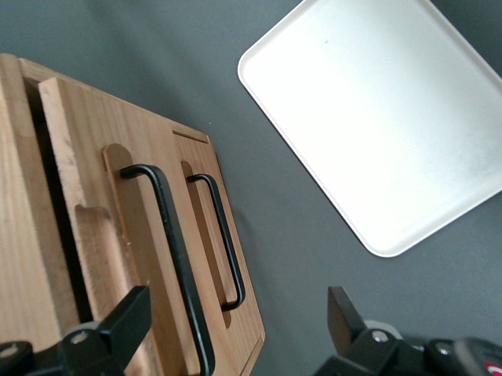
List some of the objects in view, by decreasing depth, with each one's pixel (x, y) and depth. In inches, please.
1. white tray: [391, 110], 16.7 in
2. wooden drawer cabinet: [103, 196], 7.8 in

